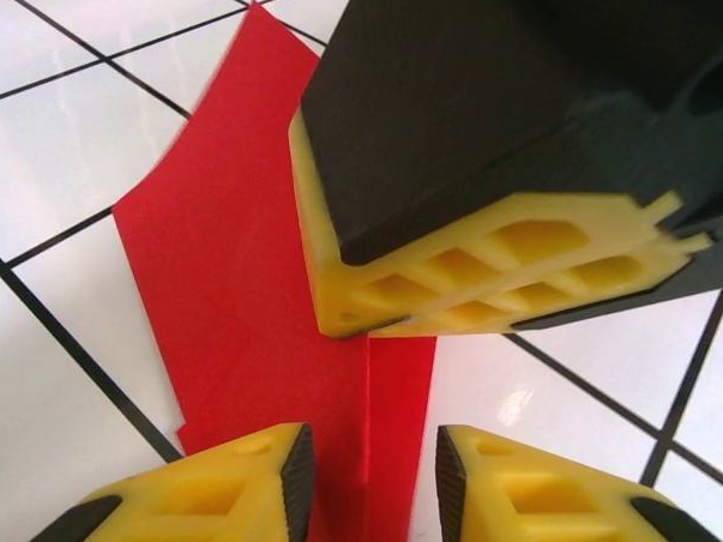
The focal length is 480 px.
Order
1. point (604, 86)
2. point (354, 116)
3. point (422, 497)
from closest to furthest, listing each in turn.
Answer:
point (604, 86)
point (354, 116)
point (422, 497)

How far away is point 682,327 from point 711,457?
4.7 cm

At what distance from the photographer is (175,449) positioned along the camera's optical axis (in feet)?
0.429

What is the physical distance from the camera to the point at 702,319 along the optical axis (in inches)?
6.76

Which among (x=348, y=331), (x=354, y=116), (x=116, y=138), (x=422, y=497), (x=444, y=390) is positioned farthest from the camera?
(x=116, y=138)

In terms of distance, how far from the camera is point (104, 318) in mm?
154

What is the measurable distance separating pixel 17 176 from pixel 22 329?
0.077 m

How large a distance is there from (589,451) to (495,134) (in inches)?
5.00

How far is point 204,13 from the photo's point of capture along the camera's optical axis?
0.953 ft

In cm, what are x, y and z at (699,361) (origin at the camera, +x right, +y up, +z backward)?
(11.7, -3.1, -16.0)

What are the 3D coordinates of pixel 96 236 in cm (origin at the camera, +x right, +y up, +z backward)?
(-9.8, 1.3, -17.5)

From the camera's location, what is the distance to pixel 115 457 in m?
0.128

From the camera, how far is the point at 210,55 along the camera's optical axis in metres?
0.260

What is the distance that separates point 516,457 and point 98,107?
0.236m

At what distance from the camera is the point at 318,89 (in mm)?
76

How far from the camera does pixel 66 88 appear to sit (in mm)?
231

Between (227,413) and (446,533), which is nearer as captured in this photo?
(446,533)

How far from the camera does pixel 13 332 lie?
0.149m

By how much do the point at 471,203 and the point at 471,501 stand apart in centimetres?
4.2

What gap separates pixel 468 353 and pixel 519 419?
0.026m

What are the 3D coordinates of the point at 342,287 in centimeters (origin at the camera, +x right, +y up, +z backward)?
(-0.3, -0.2, -7.2)

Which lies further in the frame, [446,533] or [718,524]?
[718,524]

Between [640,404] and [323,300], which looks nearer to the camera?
[323,300]
